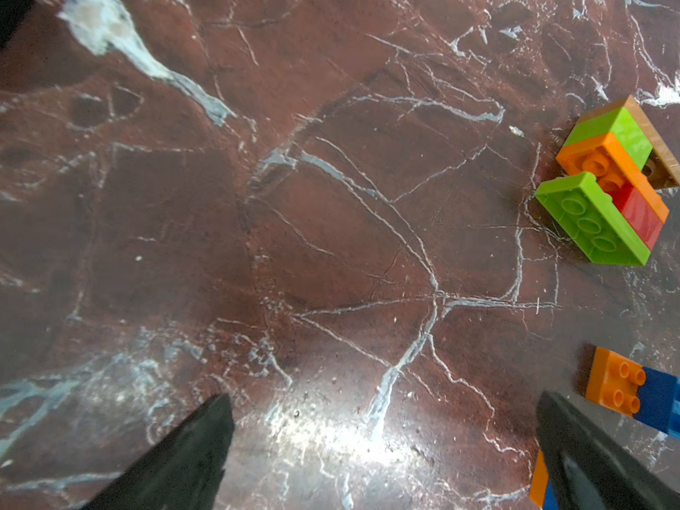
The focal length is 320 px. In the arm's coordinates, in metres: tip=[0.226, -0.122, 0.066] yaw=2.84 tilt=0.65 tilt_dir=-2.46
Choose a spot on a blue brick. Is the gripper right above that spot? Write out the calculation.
Blue brick: pixel (677, 406)
Spot straight below the gripper: (335, 350)
Gap right in the image ~ 0.198 m
Gap up in the image ~ -0.044 m
Image right, in the arm's axes = (cos(yaw), sin(yaw)) = (cos(2.84), sin(2.84)) = (-0.955, 0.297)
Image up, in the arm's axes = (-sin(yaw), cos(yaw)) = (-0.297, -0.955)
Move = gap right * image right + gap up * image up = 0.198 * (-0.955, 0.297) + (-0.044) * (-0.297, -0.955) = (-0.176, 0.101) m
Target = tip + move = (0.226, -0.122) + (-0.176, 0.101) = (0.050, -0.021) m
Distance to move = sqrt((-0.176)**2 + 0.101**2) = 0.203 m
Lined up (within 0.02 m)? 0.203 >= 0.02, so no
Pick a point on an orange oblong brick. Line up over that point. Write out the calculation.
Orange oblong brick: pixel (617, 375)
Spot straight below the gripper: (335, 350)
Gap right in the image ~ 0.172 m
Gap up in the image ~ -0.028 m
Image right, in the arm's axes = (cos(yaw), sin(yaw)) = (cos(2.84), sin(2.84)) = (-0.955, 0.297)
Image up, in the arm's axes = (-sin(yaw), cos(yaw)) = (-0.297, -0.955)
Move = gap right * image right + gap up * image up = 0.172 * (-0.955, 0.297) + (-0.028) * (-0.297, -0.955) = (-0.156, 0.078) m
Target = tip + move = (0.226, -0.122) + (-0.156, 0.078) = (0.070, -0.044) m
Distance to move = sqrt((-0.156)**2 + 0.078**2) = 0.174 m
Already lined up (within 0.02 m)? 0.174 >= 0.02, so no
